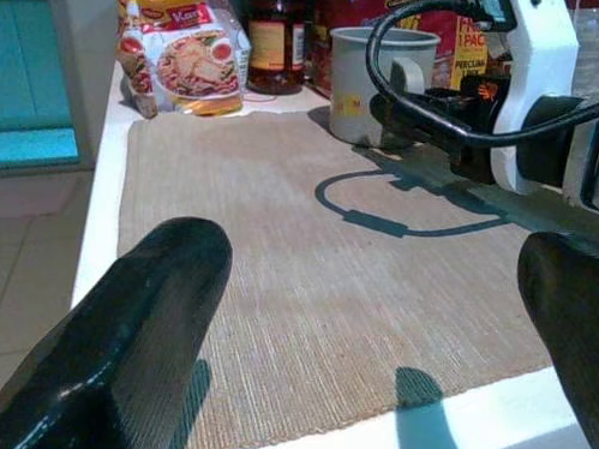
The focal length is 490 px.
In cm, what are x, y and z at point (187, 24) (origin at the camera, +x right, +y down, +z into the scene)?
(-9.4, -17.0, 41.4)

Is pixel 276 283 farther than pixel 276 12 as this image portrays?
No

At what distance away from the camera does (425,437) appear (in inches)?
5.82

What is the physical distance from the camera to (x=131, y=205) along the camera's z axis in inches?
11.15

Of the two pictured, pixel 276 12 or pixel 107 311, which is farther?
pixel 276 12

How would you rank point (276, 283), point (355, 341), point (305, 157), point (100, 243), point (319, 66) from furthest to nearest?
point (319, 66) > point (305, 157) > point (100, 243) > point (276, 283) > point (355, 341)

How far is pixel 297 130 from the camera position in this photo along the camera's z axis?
40.6cm

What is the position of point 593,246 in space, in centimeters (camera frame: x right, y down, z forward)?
(5.3, 0.4, 8.5)

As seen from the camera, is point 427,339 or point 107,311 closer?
point 107,311

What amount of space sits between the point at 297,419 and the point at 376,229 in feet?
0.43

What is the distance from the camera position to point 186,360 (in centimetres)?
8.6

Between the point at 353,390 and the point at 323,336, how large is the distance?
28mm

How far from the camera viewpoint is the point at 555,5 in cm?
23.4

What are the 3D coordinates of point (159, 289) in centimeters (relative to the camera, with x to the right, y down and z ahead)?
(-2.1, 1.0, 7.5)

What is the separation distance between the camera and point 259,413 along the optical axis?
0.16 metres

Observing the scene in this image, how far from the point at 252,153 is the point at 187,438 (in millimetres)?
240

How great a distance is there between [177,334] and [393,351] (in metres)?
0.12

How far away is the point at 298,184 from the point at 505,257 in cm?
13.4

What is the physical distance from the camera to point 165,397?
0.252ft

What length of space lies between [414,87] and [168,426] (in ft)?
0.99

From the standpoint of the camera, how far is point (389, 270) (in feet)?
0.75

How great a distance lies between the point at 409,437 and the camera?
0.15 m

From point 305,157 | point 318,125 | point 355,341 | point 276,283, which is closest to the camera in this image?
point 355,341
